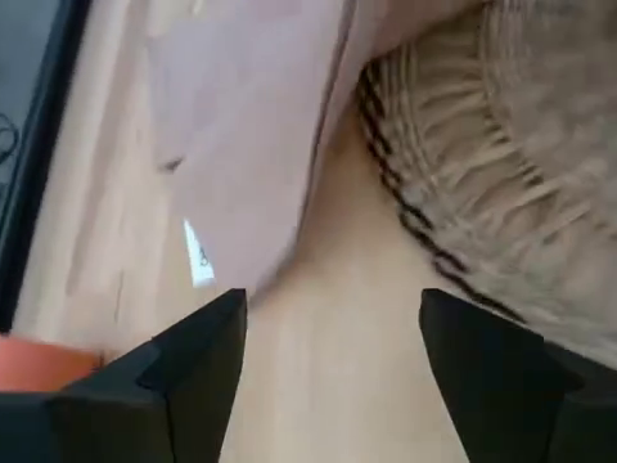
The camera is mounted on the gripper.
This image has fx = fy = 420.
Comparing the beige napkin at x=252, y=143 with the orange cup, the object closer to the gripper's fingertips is the beige napkin.
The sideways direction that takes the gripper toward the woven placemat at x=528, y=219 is right.
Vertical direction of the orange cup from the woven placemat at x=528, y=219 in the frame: down
